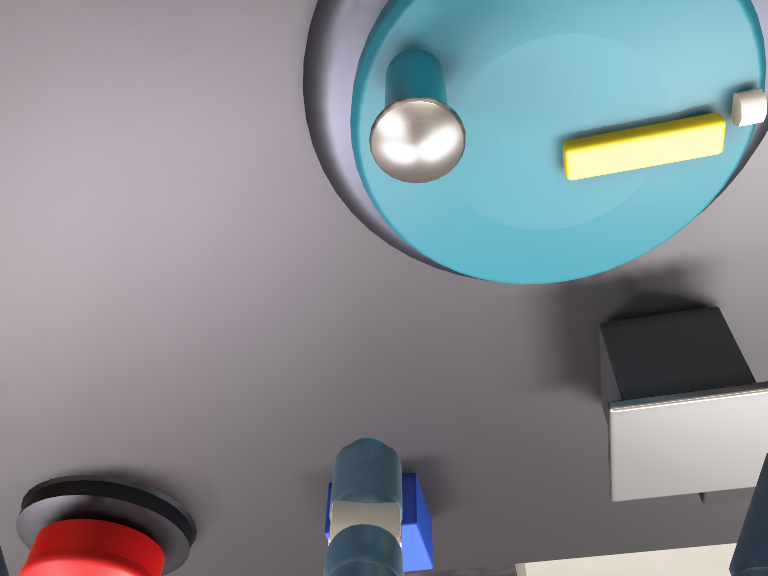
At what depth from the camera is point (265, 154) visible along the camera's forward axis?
0.302 metres

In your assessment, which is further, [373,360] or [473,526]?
[473,526]

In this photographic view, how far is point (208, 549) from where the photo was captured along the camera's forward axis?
0.533 meters

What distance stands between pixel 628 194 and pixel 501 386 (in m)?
0.164

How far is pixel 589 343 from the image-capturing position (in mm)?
377

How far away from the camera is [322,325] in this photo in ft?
1.217

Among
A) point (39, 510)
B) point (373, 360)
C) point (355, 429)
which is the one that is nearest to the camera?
point (373, 360)

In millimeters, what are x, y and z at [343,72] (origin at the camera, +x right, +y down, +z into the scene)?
(-15, -80, 261)

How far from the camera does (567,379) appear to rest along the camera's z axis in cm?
39.7

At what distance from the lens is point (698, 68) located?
0.237m

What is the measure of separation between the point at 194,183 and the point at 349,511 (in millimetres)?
194

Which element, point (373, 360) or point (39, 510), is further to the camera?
point (39, 510)

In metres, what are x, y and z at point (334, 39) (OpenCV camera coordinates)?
(-0.018, -0.090, 0.254)

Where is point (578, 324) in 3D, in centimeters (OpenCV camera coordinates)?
(10.2, 1.9, 36.8)

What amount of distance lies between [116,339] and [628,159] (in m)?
0.277

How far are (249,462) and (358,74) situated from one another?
29.3 centimetres

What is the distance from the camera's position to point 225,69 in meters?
0.277

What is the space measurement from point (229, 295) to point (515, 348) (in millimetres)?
155

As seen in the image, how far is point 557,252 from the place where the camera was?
0.290m

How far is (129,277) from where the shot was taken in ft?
1.150

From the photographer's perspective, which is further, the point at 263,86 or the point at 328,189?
the point at 328,189

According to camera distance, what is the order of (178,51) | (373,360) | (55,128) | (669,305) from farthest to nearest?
(373,360) > (669,305) > (55,128) > (178,51)

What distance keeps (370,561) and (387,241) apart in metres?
0.186
